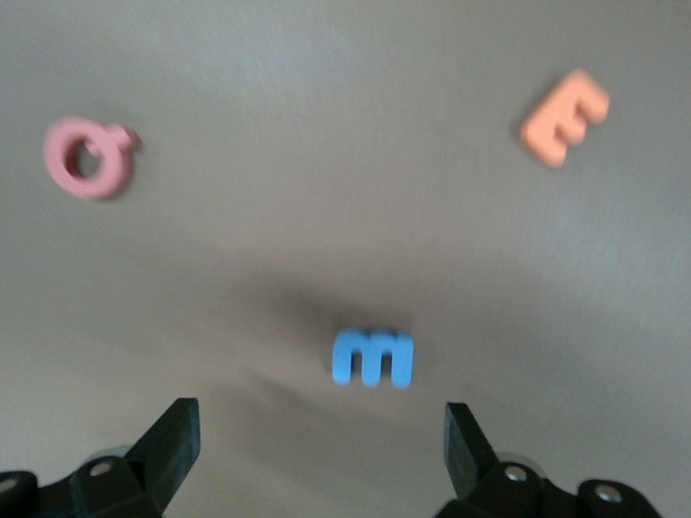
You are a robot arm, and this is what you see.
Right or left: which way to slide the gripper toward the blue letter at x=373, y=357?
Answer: right
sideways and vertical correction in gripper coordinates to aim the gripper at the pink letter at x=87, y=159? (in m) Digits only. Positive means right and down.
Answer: [-0.10, -0.11]
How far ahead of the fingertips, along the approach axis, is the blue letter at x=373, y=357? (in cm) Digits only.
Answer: 3
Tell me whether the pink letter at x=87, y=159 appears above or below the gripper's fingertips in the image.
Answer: above
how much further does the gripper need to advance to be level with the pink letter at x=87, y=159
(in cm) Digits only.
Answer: 3
